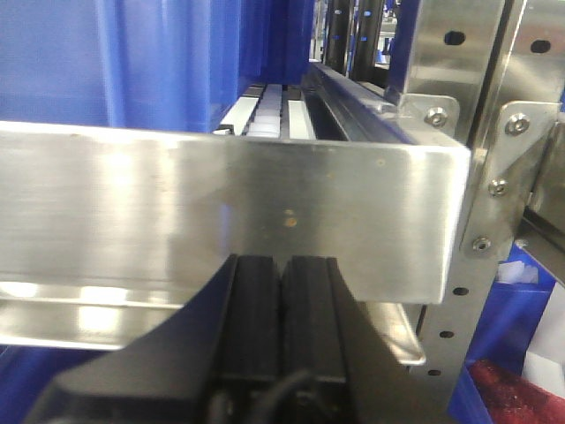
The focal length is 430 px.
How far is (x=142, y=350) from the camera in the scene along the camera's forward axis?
0.07 meters

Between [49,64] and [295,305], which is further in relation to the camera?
[49,64]

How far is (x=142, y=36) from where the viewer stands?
0.614 feet

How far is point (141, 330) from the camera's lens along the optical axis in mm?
207

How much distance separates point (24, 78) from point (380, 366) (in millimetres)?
209

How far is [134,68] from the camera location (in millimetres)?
193

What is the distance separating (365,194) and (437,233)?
0.121 feet

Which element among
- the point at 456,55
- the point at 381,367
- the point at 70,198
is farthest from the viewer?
the point at 456,55

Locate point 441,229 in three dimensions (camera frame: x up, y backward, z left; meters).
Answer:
(-0.016, -0.185, -0.072)

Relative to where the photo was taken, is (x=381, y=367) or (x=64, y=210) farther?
(x=64, y=210)

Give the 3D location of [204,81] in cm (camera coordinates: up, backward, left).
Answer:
(5.5, -21.9, 3.4)

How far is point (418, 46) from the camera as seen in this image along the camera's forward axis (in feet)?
0.92

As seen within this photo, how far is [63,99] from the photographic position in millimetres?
210

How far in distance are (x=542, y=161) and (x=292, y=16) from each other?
51.1cm

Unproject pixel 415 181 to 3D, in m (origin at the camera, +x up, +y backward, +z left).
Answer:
(0.004, -0.178, -0.058)

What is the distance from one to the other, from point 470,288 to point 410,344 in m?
0.16

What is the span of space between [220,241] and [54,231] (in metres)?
0.07

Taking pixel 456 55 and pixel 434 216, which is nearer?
pixel 434 216

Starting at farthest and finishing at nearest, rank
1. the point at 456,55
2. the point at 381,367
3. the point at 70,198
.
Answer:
the point at 456,55, the point at 70,198, the point at 381,367

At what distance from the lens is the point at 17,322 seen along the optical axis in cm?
21.4

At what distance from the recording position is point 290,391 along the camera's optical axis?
0.07 m

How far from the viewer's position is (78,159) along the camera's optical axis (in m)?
0.18

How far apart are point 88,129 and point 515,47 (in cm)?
25.0
